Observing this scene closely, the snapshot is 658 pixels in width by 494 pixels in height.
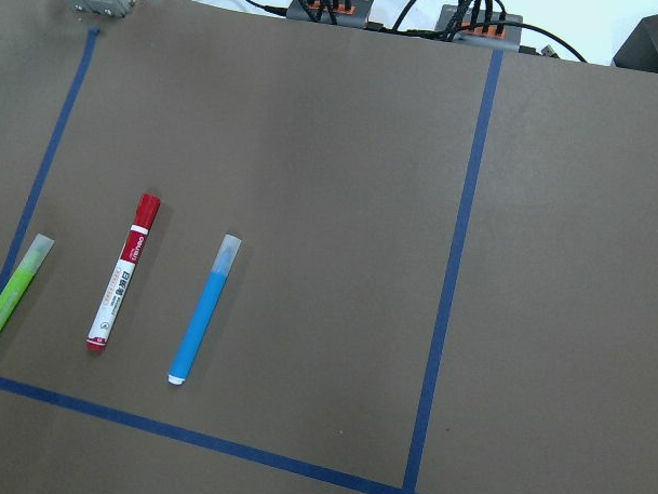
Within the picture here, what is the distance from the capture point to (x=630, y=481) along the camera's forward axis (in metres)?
0.37

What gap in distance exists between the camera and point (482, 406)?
1.302ft

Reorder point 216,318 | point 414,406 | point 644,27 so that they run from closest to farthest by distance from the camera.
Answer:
point 414,406 < point 216,318 < point 644,27

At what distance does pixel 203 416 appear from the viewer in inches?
16.43

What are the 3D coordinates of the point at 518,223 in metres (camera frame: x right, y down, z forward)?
(0.163, -0.020, 0.428)

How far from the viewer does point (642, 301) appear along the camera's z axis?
0.40m

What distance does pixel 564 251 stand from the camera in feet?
1.37

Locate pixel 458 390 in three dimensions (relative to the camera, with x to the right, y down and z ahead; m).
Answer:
(0.105, 0.116, 0.401)

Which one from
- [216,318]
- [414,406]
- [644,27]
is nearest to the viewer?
[414,406]

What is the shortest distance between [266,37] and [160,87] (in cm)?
11.6

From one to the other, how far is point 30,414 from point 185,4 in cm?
41.7

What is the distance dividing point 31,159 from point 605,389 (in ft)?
1.82

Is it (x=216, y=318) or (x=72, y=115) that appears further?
(x=72, y=115)

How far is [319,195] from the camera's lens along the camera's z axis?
45.2cm

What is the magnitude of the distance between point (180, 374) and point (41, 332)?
142mm

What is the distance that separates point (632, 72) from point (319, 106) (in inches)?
11.29

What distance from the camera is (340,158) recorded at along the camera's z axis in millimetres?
458

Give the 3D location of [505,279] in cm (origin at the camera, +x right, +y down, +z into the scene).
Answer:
(14.8, 2.7, 41.8)

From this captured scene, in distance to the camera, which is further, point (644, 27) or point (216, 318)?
point (644, 27)

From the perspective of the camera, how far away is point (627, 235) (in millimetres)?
416

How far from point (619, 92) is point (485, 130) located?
0.12 metres

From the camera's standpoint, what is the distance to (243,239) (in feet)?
1.48
